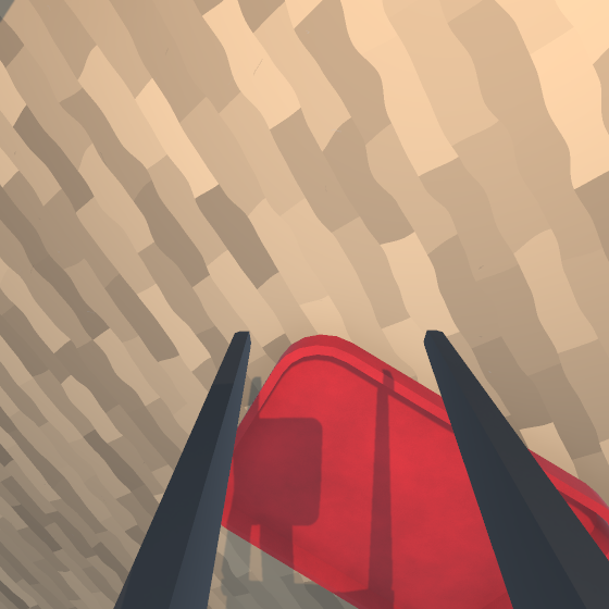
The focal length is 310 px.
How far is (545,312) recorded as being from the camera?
0.18 m

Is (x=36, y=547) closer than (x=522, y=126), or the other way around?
(x=522, y=126)

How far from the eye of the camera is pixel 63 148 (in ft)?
0.66

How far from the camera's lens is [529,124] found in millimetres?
152

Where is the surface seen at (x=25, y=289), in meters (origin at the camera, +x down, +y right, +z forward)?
(-0.011, -0.218, 0.240)

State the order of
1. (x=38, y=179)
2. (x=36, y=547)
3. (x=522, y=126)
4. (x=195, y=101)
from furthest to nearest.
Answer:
(x=36, y=547) > (x=38, y=179) > (x=195, y=101) > (x=522, y=126)

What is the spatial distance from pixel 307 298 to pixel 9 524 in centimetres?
43.9

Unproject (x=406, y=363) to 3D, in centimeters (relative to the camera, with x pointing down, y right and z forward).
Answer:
(3.9, 6.7, 20.1)

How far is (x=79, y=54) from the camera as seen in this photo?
18.1 cm

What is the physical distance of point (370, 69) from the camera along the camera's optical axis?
0.16 metres

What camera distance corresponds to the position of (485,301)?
181 millimetres

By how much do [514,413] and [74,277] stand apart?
12.66 inches

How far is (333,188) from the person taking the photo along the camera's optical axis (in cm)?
17.8

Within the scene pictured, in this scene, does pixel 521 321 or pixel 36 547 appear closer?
pixel 521 321

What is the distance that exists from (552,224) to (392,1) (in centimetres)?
13.8

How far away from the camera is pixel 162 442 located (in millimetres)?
262

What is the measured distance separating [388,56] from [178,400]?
264mm
